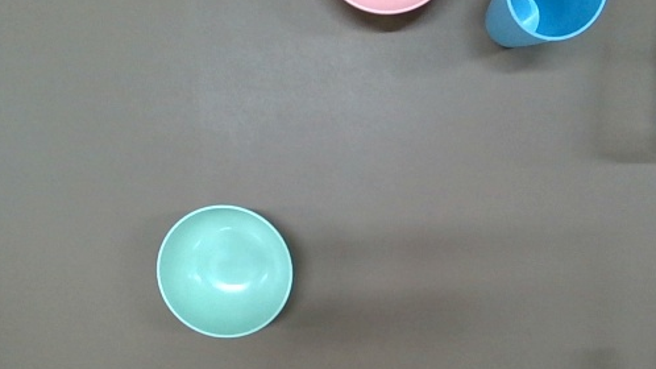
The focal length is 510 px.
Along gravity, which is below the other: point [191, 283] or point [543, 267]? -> Point [543, 267].
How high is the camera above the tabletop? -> Around 21.4 inches.
